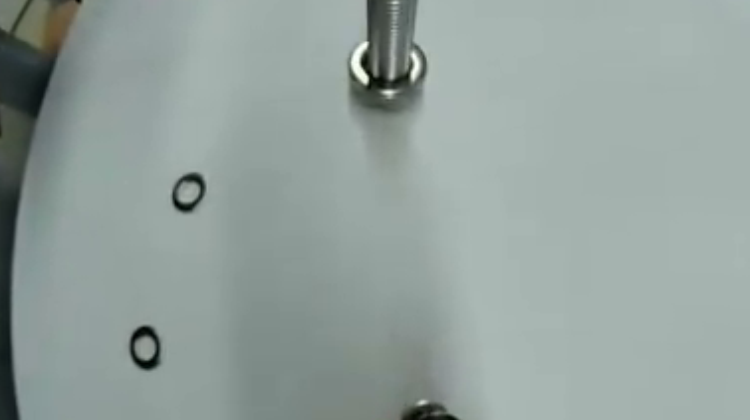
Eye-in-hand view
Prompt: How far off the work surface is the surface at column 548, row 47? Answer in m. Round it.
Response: 0.00 metres

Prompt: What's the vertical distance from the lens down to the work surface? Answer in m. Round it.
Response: 0.17 metres

